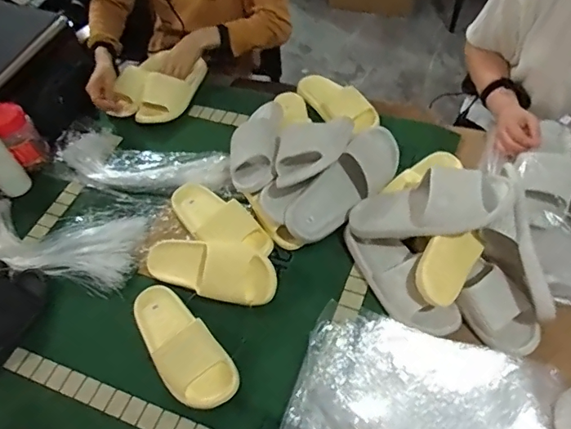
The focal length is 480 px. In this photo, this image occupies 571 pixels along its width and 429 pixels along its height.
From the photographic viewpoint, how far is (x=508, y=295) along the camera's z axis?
729 mm

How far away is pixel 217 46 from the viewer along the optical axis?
3.777 ft

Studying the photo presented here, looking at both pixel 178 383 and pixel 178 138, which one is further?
pixel 178 138

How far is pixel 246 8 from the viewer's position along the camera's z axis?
116.5 centimetres

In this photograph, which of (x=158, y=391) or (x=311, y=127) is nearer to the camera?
(x=158, y=391)

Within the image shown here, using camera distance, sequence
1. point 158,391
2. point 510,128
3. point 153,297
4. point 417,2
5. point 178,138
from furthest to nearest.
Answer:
point 417,2 → point 178,138 → point 510,128 → point 153,297 → point 158,391

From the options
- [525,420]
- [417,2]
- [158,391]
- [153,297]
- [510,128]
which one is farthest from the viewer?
[417,2]

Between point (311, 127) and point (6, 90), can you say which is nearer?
point (311, 127)

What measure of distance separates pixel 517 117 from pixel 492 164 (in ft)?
0.34

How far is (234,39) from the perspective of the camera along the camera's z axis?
1.16 m

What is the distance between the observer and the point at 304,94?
3.519ft

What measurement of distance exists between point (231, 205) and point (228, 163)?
0.409 ft

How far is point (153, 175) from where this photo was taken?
98.6cm

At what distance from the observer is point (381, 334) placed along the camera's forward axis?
28.31 inches

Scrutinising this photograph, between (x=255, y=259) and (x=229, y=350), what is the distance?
15.7 centimetres

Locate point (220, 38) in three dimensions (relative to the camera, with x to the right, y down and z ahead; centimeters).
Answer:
(-15.0, -40.8, 114.4)

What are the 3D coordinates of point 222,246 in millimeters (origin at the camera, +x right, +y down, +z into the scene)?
(-108, 56, 823)

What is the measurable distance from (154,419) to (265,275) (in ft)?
0.93

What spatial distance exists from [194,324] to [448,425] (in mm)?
405

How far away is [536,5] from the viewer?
2.900ft

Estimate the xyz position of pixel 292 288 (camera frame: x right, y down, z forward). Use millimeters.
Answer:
(12, 129, 815)

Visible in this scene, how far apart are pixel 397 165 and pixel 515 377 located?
1.418ft

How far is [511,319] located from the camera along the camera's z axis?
721 millimetres
